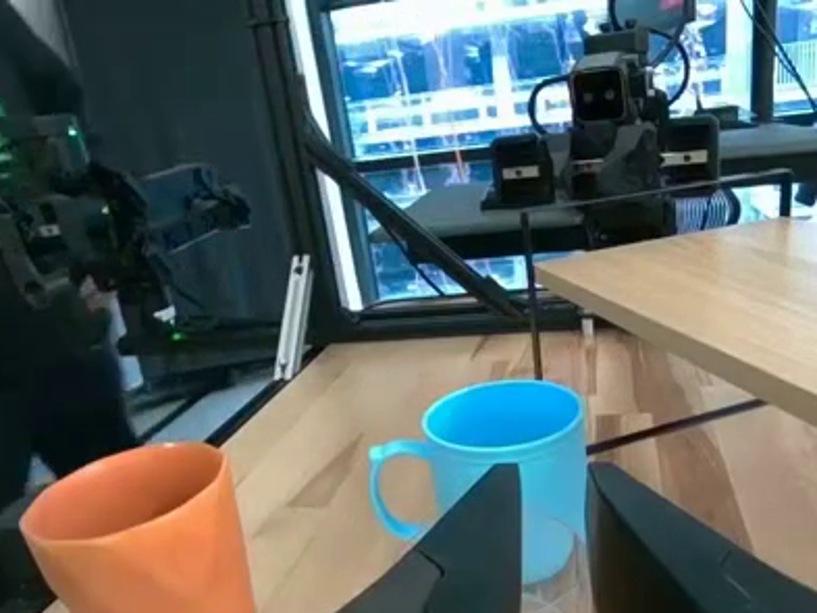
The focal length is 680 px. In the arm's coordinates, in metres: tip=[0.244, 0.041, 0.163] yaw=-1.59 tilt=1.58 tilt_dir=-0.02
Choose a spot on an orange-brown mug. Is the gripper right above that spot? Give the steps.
Orange-brown mug: pixel (173, 539)
Going straight down, the gripper lands: below the picture
Gap right in the picture ~ -0.160 m
Gap up in the picture ~ 0.151 m
Picture right, in the arm's axes = (cos(yaw), sin(yaw)) = (cos(-1.59), sin(-1.59)) = (-0.019, -1.000)
Picture up, in the arm's axes = (-sin(yaw), cos(yaw)) = (1.000, -0.019)
Move = gap right * picture right + gap up * picture up = -0.160 * (-0.019, -1.000) + 0.151 * (1.000, -0.019) = (0.154, 0.157) m
Target = tip + move = (0.244, 0.041) + (0.154, 0.157) = (0.398, 0.198) m
Distance to move = sqrt(0.154**2 + 0.157**2) = 0.220 m
Lined up (within 0.02 m)? 0.220 >= 0.02, so no
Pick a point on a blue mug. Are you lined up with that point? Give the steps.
Blue mug: pixel (510, 422)
Going straight down, the gripper lands: below the picture
Gap right in the picture ~ -0.013 m
Gap up in the picture ~ 0.274 m
Picture right, in the arm's axes = (cos(yaw), sin(yaw)) = (cos(-1.59), sin(-1.59)) = (-0.019, -1.000)
Picture up, in the arm's axes = (-sin(yaw), cos(yaw)) = (1.000, -0.019)
Move = gap right * picture right + gap up * picture up = -0.013 * (-0.019, -1.000) + 0.274 * (1.000, -0.019) = (0.274, 0.008) m
Target = tip + move = (0.244, 0.041) + (0.274, 0.008) = (0.518, 0.049) m
Distance to move = sqrt(0.274**2 + 0.008**2) = 0.274 m
Lined up (within 0.02 m)? 0.274 >= 0.02, so no
